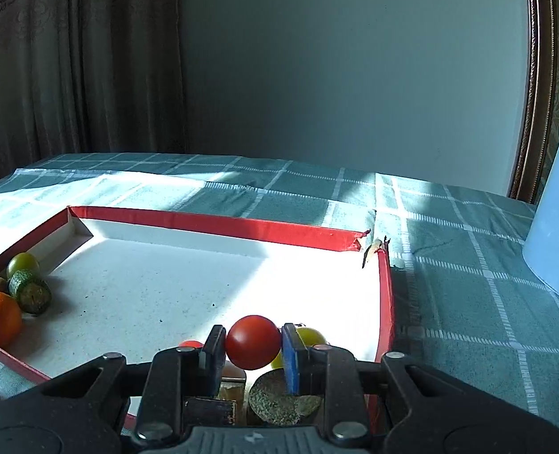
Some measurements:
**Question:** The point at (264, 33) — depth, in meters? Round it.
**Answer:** 1.02

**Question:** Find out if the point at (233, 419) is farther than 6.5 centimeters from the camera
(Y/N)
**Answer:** Y.

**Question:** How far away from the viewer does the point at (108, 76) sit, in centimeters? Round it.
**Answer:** 91

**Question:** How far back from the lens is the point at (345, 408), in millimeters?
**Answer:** 62

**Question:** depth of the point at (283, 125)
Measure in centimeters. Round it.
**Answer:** 113

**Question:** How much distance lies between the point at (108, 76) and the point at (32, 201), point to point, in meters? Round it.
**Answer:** 0.71

